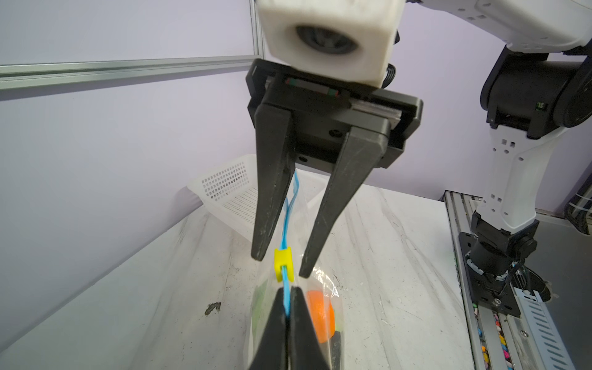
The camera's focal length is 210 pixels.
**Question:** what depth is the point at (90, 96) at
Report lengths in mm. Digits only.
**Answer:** 410

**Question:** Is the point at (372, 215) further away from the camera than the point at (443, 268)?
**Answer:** Yes.

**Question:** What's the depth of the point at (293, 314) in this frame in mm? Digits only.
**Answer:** 76

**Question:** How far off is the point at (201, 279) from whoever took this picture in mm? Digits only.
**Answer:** 460

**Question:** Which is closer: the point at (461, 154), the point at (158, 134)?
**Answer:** point at (158, 134)

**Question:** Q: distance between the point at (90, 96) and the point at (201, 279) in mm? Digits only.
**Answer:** 413

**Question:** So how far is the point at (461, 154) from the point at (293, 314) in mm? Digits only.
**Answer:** 807

